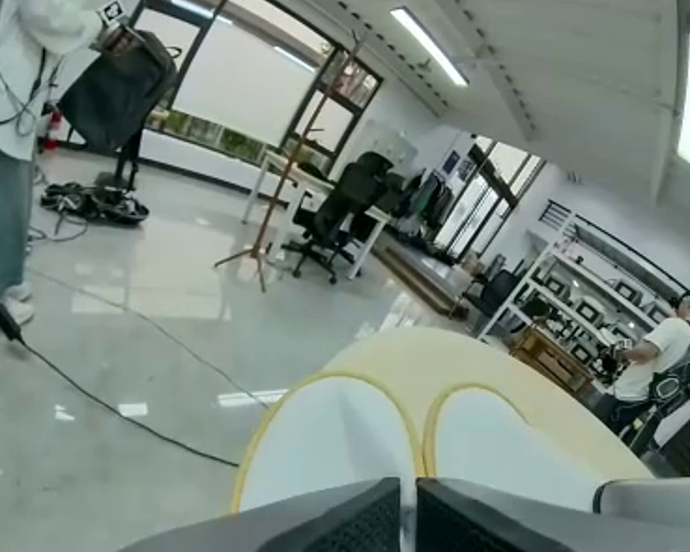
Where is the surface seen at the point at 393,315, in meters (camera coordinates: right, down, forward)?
(0.464, 0.373, 2.694)

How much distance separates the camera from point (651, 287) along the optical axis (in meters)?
1.982

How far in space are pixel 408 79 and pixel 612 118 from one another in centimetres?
315.9

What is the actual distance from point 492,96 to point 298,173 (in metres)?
2.926

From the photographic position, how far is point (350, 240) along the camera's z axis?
2.575 metres

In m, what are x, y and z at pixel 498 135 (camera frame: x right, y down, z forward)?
(2.270, -2.324, 3.972)

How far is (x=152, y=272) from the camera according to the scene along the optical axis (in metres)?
1.596

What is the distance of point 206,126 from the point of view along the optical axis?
3.744 m

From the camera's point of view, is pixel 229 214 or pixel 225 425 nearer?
pixel 225 425

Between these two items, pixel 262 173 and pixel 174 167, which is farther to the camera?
pixel 174 167

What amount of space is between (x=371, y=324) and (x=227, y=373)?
1.314 m

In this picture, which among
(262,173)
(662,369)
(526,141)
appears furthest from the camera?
(526,141)

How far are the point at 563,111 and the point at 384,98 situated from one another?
110.17 inches

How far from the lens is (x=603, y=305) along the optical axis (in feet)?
7.293

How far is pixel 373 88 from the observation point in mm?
4410

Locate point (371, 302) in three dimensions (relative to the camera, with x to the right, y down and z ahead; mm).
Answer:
(246, 246, 2711)

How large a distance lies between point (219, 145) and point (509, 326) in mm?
4628

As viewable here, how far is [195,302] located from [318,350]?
74.1cm

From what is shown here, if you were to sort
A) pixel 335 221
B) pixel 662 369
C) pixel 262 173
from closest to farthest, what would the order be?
1. pixel 662 369
2. pixel 335 221
3. pixel 262 173

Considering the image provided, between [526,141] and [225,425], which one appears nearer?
[225,425]

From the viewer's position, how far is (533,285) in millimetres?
2761

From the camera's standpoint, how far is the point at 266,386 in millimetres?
1208

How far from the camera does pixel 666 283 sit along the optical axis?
1676 millimetres
